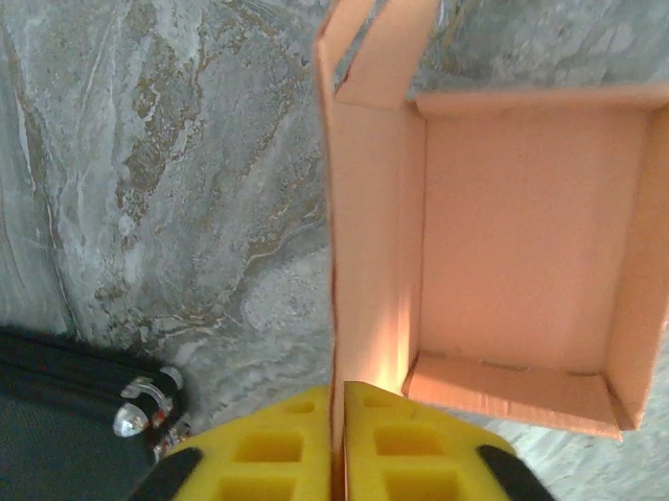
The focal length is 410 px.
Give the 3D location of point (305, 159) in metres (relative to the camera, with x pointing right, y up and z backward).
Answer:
(-0.018, 0.053, -0.237)

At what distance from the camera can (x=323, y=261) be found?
0.26 metres

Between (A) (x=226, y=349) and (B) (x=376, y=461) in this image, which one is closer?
(B) (x=376, y=461)

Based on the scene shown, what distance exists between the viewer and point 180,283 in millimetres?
298

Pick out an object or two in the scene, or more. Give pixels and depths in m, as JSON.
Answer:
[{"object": "paper box", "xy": [523, 251], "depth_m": 0.209}]

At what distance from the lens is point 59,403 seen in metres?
0.29

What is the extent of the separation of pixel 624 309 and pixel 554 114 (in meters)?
0.10

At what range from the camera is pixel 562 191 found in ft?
0.64

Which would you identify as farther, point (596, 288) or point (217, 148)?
point (217, 148)

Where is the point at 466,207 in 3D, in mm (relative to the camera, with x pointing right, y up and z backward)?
(68, 23, -211)

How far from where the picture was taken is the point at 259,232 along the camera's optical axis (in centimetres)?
26.4

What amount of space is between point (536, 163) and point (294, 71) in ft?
0.44

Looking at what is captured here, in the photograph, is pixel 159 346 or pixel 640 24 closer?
pixel 640 24

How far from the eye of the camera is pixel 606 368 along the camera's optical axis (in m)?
0.21

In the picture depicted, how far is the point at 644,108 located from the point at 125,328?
0.37 m

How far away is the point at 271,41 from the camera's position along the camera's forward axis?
21.8 cm

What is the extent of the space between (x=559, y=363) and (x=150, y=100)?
284 mm

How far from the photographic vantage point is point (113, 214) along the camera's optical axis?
29.1 centimetres
